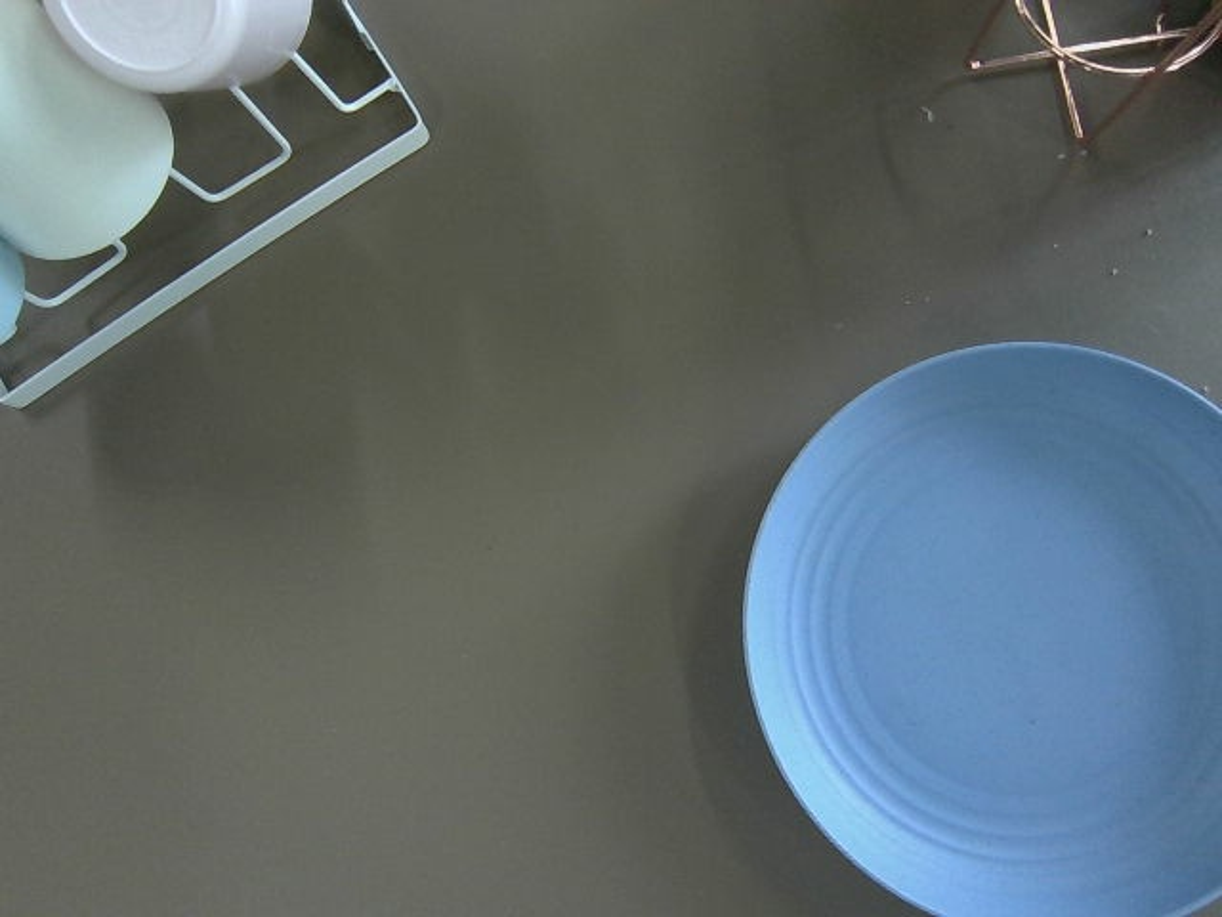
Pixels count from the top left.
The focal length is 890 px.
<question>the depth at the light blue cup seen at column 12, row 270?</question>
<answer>0.324m</answer>
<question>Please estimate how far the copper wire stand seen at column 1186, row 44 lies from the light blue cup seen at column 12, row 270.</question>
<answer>0.438m</answer>
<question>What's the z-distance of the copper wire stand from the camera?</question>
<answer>0.323m</answer>
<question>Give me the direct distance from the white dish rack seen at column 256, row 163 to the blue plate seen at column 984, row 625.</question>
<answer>0.385m</answer>
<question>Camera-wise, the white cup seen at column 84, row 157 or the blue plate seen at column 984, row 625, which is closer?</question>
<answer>the white cup</answer>
